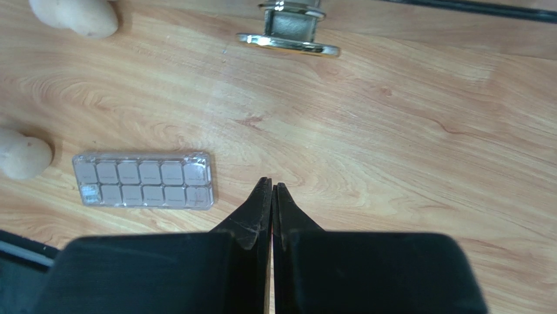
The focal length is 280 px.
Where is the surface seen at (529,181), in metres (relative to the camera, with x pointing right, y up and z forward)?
(0.209, -0.021, 0.228)

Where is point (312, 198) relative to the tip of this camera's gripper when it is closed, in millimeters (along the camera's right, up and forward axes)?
(35, -21, 104)

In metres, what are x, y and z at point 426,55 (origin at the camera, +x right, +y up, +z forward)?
(0.115, 0.076, 0.210)

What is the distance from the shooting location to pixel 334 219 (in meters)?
0.258

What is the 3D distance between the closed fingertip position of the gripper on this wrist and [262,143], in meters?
0.099

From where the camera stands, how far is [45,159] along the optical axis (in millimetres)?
257

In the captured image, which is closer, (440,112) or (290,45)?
(290,45)

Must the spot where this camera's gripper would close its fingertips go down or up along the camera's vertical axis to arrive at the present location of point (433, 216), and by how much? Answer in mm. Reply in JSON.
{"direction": "down", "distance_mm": 36}

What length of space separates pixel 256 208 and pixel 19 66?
11.13 inches

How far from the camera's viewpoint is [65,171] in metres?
0.275

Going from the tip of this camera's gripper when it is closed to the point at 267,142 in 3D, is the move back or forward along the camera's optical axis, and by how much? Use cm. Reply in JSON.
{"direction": "forward", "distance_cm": 9.4}

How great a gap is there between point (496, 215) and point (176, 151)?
0.940ft

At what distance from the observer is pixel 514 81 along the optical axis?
0.683 ft

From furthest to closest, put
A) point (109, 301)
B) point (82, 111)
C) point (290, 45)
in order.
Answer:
point (82, 111) → point (290, 45) → point (109, 301)

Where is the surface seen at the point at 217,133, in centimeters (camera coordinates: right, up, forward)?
(-5.0, 2.0, 24.6)

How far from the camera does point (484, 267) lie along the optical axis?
0.255m

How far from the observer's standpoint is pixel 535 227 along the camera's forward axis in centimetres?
23.9

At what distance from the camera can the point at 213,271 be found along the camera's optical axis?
1.25 inches

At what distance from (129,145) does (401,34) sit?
9.78 inches

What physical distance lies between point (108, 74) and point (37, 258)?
234mm

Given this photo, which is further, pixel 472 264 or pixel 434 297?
pixel 472 264

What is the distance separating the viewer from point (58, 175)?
0.277 m

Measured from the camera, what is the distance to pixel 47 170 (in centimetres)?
27.7

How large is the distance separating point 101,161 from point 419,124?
27.9 centimetres

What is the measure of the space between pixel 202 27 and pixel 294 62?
3.09 inches

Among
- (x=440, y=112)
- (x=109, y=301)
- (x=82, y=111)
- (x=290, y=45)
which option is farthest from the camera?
(x=82, y=111)

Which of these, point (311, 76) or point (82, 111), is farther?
point (82, 111)
